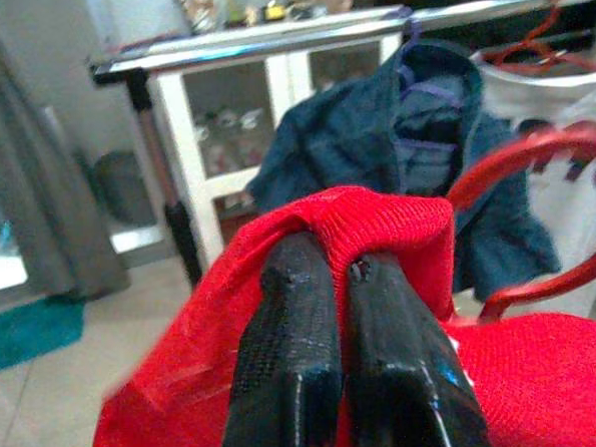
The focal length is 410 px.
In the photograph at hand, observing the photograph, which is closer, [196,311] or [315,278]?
[315,278]

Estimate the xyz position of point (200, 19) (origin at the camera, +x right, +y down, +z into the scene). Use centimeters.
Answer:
(-29.9, -62.6, 122.8)

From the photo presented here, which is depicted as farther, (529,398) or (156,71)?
(156,71)

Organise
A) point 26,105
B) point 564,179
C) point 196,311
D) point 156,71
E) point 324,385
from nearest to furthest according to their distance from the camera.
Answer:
1. point 324,385
2. point 196,311
3. point 156,71
4. point 564,179
5. point 26,105

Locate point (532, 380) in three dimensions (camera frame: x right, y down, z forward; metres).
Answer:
(0.069, 0.046, 0.118)

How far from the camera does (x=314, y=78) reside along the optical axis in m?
1.185

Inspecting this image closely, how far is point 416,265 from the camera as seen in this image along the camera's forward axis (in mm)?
96

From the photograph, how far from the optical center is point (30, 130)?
114.3 centimetres

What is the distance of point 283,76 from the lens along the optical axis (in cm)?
112.9

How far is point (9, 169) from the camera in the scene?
1.144m

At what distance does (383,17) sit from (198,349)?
0.510 meters

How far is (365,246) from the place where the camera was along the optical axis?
0.258ft

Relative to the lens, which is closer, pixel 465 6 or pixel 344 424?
pixel 344 424

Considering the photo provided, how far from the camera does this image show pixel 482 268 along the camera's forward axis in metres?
0.629

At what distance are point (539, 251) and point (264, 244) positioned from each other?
2.042 feet

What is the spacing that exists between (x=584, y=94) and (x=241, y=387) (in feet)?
2.384

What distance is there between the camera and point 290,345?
0.060 meters

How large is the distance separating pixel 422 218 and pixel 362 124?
496 mm

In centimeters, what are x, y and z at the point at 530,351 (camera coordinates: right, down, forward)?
(7.4, 4.1, 12.8)

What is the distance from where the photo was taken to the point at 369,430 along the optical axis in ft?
0.198

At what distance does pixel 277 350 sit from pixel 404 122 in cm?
57.5

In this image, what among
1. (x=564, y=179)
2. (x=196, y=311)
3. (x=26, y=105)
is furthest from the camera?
(x=26, y=105)

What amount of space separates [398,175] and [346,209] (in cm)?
49.2
